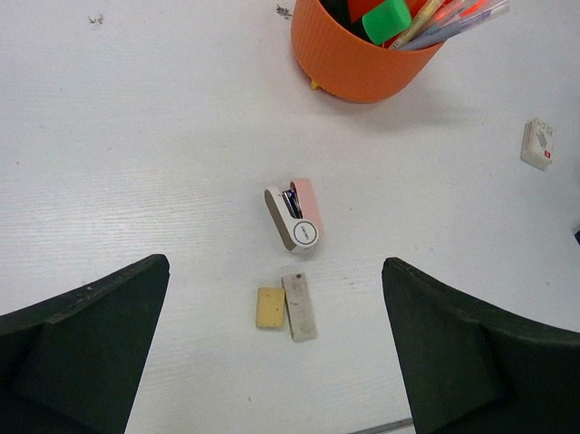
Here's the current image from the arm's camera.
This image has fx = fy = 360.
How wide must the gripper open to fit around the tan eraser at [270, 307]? about 2.3cm
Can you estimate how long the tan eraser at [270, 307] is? about 3.4cm
